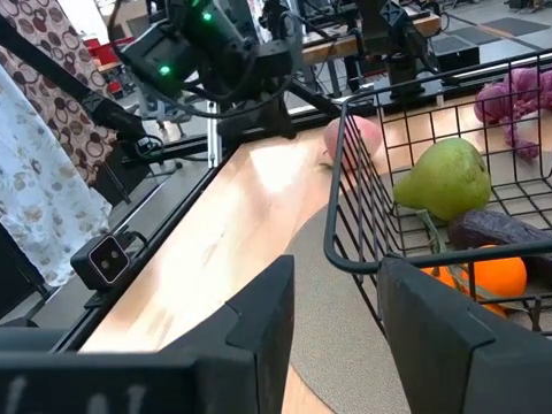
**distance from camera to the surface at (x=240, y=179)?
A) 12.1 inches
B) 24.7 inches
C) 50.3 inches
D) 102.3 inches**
B)

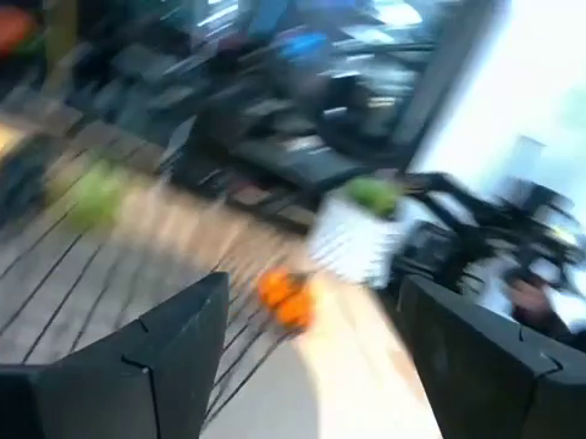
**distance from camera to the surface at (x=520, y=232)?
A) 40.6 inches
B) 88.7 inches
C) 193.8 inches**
A)

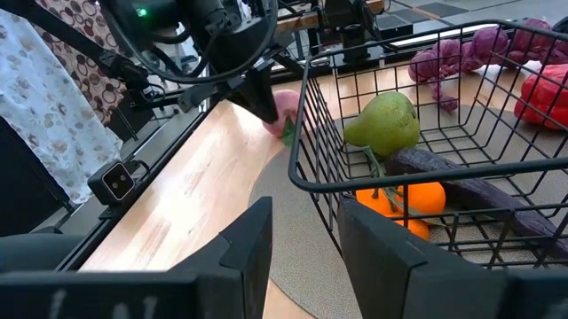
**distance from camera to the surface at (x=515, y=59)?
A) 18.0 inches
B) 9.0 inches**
A)

